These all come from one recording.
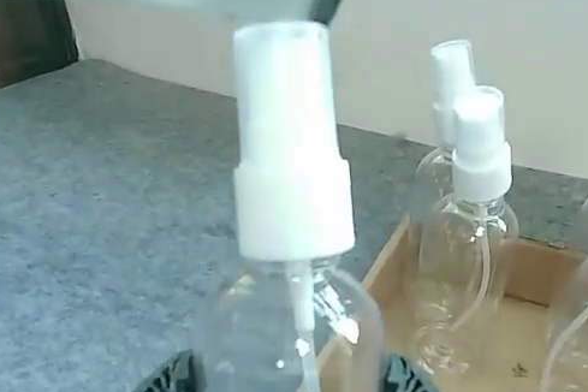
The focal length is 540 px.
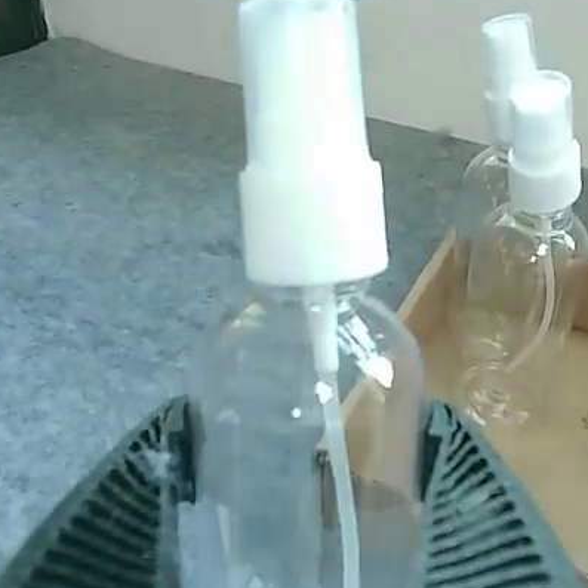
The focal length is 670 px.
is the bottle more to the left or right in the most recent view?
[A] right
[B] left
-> A
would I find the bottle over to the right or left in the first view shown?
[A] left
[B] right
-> B
